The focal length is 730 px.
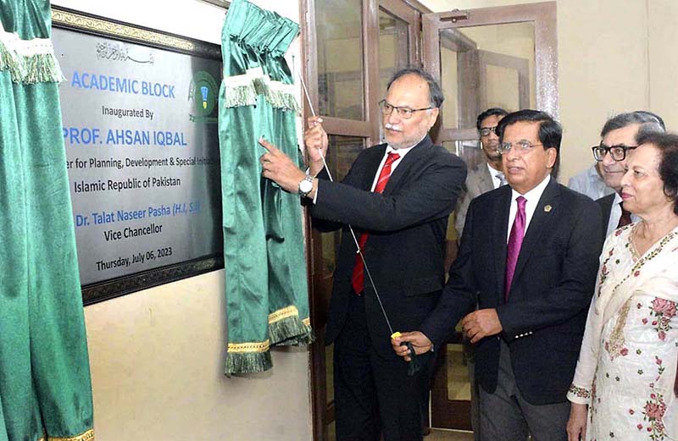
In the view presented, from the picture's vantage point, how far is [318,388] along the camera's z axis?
276cm

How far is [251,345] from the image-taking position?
83.5 inches

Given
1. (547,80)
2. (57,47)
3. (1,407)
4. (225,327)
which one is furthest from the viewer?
(547,80)

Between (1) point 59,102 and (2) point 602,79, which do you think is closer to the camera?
(1) point 59,102

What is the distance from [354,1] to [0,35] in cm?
196

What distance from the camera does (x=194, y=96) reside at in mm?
2043

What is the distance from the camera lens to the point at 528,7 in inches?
135

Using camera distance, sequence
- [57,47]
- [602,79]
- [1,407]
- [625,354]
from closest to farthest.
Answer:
[1,407], [57,47], [625,354], [602,79]

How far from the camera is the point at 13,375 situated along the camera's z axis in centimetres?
137

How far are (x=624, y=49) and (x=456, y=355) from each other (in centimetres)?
234

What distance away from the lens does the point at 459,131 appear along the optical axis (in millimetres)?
3676

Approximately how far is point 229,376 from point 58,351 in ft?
2.57

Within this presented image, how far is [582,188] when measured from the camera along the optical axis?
10.6ft

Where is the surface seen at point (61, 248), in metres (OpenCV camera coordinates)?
(-0.56, 0.06, 1.47)

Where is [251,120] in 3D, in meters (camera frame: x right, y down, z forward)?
(-0.25, -0.29, 2.11)

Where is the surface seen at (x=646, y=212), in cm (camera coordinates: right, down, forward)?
(81, -2, 192)

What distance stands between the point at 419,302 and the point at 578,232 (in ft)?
1.79

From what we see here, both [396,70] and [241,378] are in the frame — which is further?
[396,70]

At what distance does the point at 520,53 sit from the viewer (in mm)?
3553

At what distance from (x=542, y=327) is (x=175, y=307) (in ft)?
3.54

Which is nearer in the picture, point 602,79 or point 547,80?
point 547,80

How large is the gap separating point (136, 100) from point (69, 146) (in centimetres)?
27

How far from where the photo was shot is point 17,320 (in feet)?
4.49
